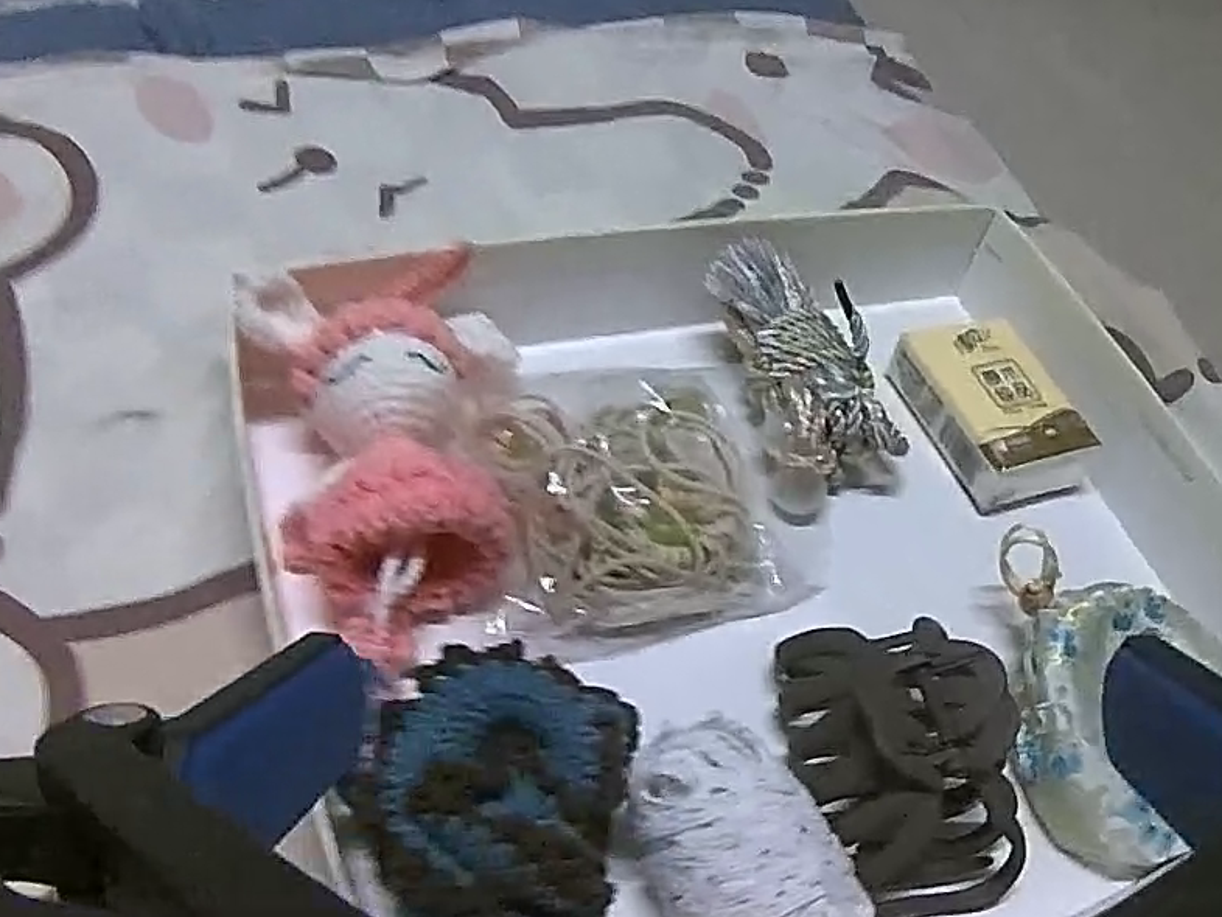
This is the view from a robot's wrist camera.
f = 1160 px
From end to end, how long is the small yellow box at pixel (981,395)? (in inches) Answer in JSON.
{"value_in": 3.0}
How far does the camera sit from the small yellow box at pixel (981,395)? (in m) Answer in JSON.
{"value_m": 0.426}
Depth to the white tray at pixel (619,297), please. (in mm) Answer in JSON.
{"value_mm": 425}
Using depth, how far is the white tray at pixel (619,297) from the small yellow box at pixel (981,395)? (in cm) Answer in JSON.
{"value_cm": 13.9}
